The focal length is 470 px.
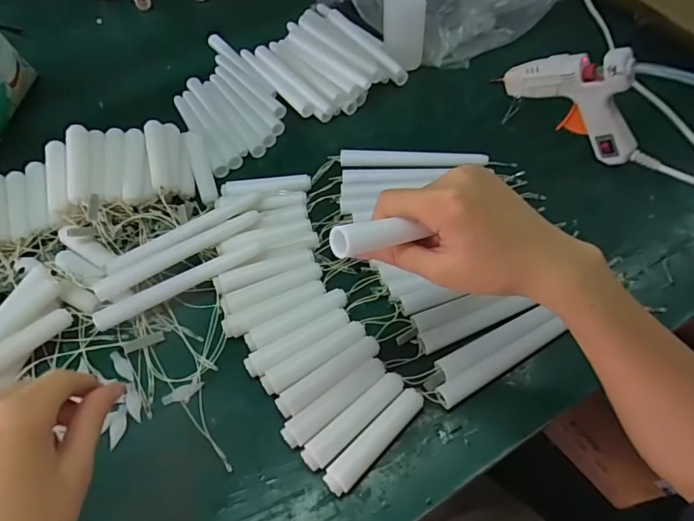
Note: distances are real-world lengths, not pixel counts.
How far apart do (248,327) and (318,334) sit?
58 millimetres

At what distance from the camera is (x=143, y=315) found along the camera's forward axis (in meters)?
0.401

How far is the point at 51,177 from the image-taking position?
1.477 ft

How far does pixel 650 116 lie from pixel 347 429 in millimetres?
409

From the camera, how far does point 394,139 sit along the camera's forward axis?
51.7 cm

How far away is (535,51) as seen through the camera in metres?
0.590

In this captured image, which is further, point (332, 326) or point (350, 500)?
point (332, 326)

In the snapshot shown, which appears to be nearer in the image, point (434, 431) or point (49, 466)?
point (49, 466)

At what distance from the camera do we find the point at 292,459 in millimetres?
335

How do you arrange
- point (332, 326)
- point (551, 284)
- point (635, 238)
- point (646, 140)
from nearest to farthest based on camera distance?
point (551, 284) → point (332, 326) → point (635, 238) → point (646, 140)

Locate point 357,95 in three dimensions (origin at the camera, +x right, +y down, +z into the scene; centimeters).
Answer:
(1.1, -18.4, 51.9)

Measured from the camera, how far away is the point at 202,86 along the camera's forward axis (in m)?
0.570

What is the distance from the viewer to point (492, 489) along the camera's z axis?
0.574m

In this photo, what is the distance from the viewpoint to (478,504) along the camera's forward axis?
1.798 ft

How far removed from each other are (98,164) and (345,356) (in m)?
0.305

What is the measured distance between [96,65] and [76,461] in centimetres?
57.6

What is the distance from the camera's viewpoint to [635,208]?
0.431 metres

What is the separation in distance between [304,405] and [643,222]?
1.117 feet

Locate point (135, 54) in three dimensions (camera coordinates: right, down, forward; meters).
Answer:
(-0.288, -0.281, 0.635)

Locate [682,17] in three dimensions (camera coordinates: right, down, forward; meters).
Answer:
(0.574, -0.417, 0.799)

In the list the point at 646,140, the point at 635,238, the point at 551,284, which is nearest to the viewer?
the point at 551,284

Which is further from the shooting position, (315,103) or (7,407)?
(315,103)

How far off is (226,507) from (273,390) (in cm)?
8.3
